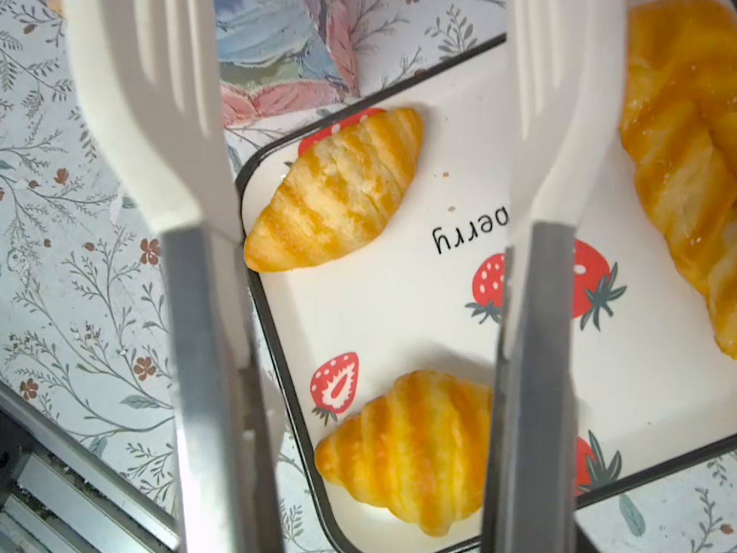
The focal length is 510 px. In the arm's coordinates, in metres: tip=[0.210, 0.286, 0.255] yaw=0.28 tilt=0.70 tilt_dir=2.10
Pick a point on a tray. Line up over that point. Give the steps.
Tray: pixel (458, 539)
Going straight down, the gripper lands at: (453, 392)
Offset right in the image ≈ -0.001 m
Offset up in the image ≈ -0.081 m
Image right, in the arm's axes = (cos(yaw), sin(yaw)) = (cos(0.28), sin(0.28)) = (0.961, 0.276)
Image up, in the arm's axes = (-sin(yaw), cos(yaw)) = (-0.276, 0.961)
Move = offset right * image right + offset up * image up = -0.001 * (0.961, 0.276) + (-0.081) * (-0.276, 0.961) = (0.021, -0.078) m
Target = tip + move = (0.210, 0.286) + (0.021, -0.078) = (0.231, 0.208) m
Distance to move = sqrt(0.021^2 + (-0.078)^2) = 0.081 m
Lined up before moving (within 0.02 m)? 0.081 >= 0.02, so no
